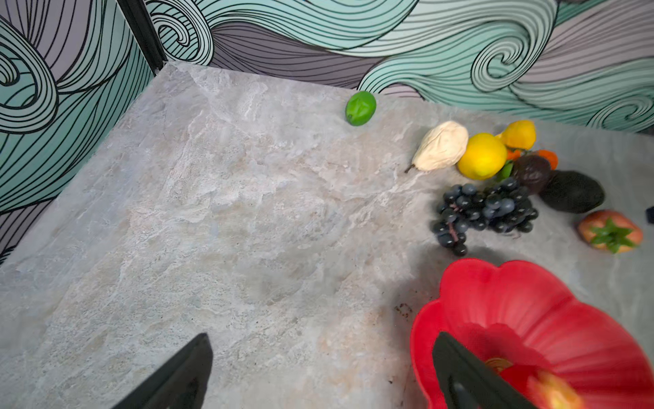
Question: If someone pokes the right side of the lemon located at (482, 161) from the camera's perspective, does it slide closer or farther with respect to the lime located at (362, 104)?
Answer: Closer.

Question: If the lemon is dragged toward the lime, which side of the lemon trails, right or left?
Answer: Right.

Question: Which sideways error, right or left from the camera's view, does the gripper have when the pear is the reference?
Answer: Left.

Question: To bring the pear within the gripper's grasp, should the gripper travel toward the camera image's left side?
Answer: No.

